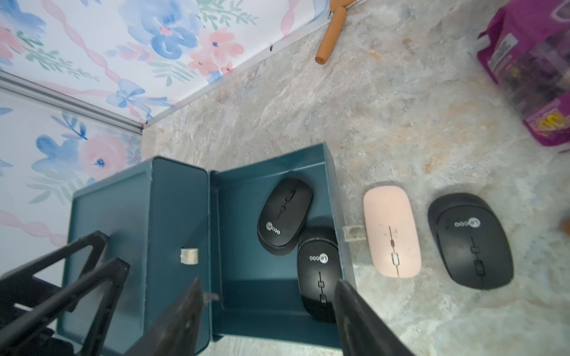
**Question:** Left or right in the image: which way should the black mouse at [470, 240] be moved to line up with the gripper?
a: left
b: right
**Answer:** a

**Question:** In the camera image, which side of the hand is the pink mouse at [391, 231] on: right or left?
a: left
b: right
**Answer:** b

